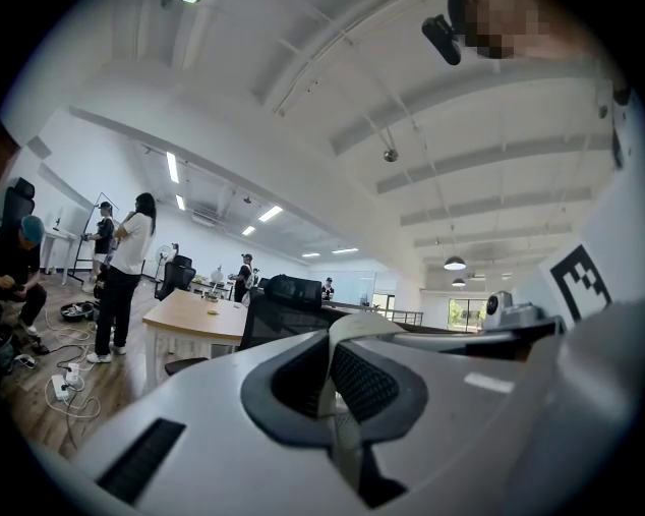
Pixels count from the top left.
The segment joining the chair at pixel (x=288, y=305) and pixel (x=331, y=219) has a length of one hundred ninety-two centimetres.
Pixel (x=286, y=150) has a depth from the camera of one hundred ninety-five centimetres.
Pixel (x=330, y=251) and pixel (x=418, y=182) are four hundred one centimetres apart.
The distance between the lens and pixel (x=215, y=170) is one hundred forty-six centimetres.
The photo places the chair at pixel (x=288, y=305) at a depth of eighty-four centimetres.
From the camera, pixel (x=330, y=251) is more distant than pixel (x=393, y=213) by two hundred centimetres.
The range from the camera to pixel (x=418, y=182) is two hundred ninety-five centimetres.
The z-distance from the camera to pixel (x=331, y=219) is two hundred fifty centimetres.
